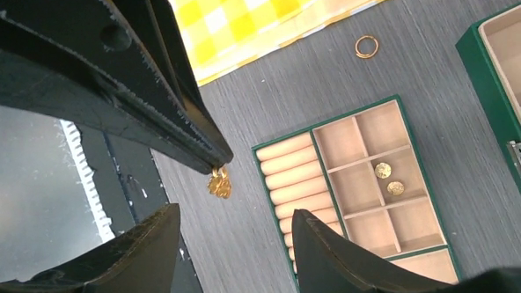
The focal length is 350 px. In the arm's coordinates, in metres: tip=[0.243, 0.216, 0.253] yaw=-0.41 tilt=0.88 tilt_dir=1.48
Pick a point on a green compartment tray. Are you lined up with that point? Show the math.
Green compartment tray: at (319, 168)
Going straight down, the gripper lands at: (313, 180)
Offset right in the image: about 0.005 m
Offset up in the image: about 0.013 m
Image right, in the arm's axes = (cos(yaw), sin(yaw)) = (cos(-0.41), sin(-0.41)) = (0.917, -0.399)
Image up, in the arm's axes = (-sin(yaw), cos(yaw)) = (0.399, 0.917)
Move = offset right * image right + offset up * image up = 0.005 * (0.917, -0.399) + 0.013 * (0.399, 0.917) = (0.010, 0.010) m
Target = tip + move = (0.243, 0.216) + (0.010, 0.010) = (0.253, 0.226) m
Distance to move = sqrt(0.010^2 + 0.010^2) = 0.014 m
Lined up (within 0.02 m)? 0.014 < 0.02, so yes
